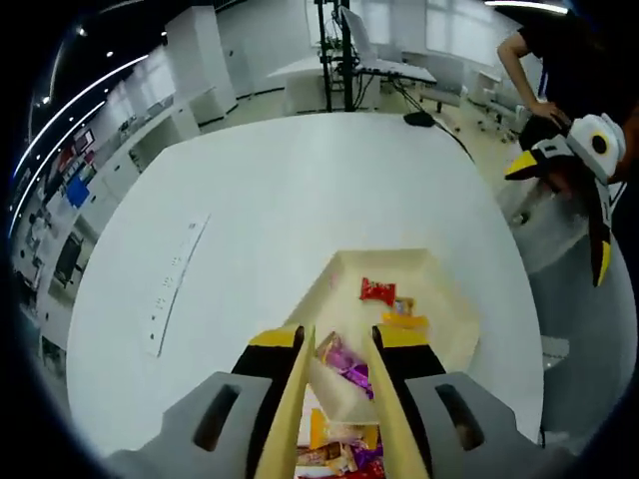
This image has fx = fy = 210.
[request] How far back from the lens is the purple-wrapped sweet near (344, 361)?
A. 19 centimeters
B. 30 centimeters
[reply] A.
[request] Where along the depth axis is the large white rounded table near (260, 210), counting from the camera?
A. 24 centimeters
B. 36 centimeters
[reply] B.
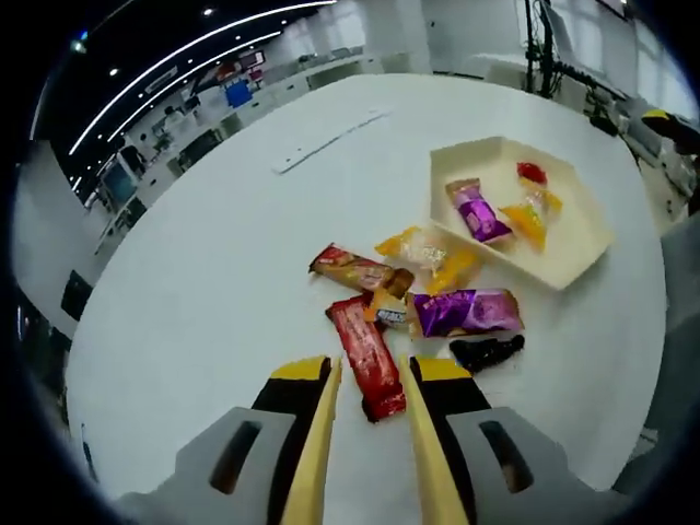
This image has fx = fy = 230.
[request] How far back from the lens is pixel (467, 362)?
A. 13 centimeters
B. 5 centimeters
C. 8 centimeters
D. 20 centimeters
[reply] A.
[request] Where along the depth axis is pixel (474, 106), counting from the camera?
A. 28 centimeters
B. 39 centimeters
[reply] B.
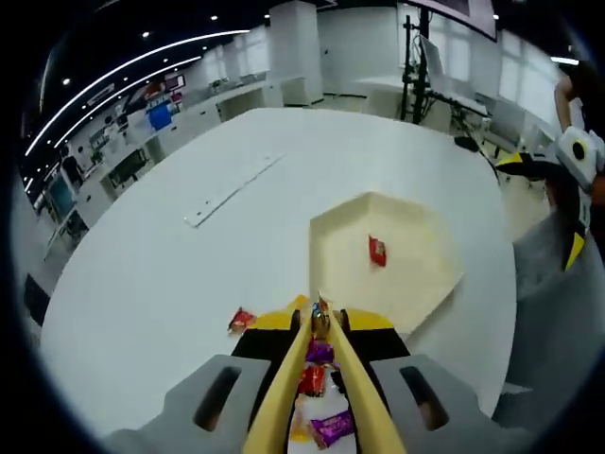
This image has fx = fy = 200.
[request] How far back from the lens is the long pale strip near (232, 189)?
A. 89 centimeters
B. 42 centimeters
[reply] B.
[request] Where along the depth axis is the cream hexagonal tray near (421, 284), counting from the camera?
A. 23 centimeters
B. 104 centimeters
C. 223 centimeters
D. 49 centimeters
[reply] A.
